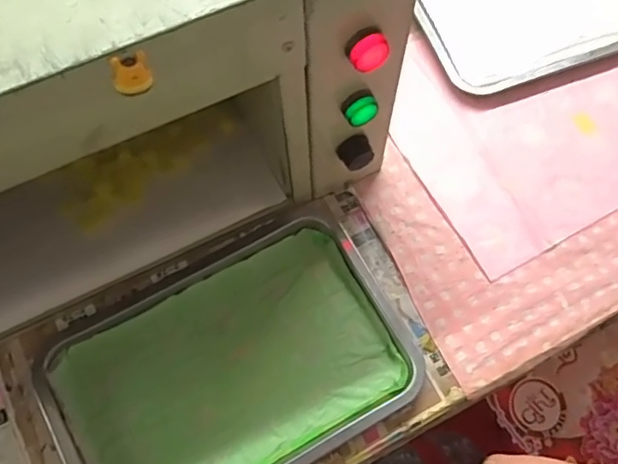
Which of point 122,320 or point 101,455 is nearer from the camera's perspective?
point 101,455

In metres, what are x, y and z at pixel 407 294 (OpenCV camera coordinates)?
(0.097, 0.063, 0.526)

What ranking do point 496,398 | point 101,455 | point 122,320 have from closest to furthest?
1. point 101,455
2. point 122,320
3. point 496,398

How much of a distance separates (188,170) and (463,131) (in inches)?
11.71

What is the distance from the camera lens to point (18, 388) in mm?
507

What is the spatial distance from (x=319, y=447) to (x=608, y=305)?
1.020ft

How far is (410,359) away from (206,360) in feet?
0.620

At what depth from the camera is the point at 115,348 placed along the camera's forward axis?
0.504 m

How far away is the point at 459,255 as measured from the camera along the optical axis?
1.765 ft

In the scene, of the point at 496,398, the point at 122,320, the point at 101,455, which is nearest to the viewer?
the point at 101,455

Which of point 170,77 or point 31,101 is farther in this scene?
point 170,77

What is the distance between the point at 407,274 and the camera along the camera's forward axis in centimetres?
53.3

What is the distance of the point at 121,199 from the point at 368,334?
0.909 ft

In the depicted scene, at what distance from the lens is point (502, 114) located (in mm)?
604

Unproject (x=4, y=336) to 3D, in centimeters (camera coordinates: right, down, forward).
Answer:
(-28.3, 10.0, 52.4)

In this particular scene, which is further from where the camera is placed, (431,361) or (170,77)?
(170,77)

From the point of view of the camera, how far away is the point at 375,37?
0.374 m

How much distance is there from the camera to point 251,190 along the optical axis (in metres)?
0.573

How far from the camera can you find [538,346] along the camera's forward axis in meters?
0.504

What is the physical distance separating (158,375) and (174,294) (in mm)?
76

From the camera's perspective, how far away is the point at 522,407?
2.392ft

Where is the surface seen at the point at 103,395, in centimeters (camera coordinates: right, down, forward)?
(-18.1, 14.7, 48.8)

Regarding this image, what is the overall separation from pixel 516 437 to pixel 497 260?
0.321 metres
